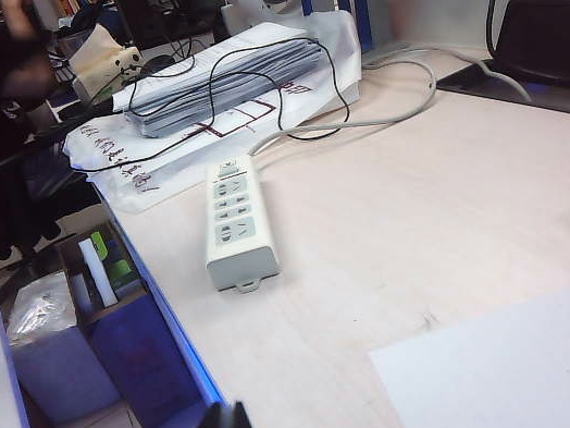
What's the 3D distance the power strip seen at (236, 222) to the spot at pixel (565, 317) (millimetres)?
252

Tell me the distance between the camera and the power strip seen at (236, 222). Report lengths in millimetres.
430

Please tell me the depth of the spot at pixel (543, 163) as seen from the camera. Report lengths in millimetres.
456

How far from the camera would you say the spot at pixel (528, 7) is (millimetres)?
654

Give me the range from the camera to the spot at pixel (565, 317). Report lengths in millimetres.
304

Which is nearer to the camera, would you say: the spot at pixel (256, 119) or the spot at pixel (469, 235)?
spot at pixel (469, 235)

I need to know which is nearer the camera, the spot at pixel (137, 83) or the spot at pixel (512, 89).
spot at pixel (512, 89)

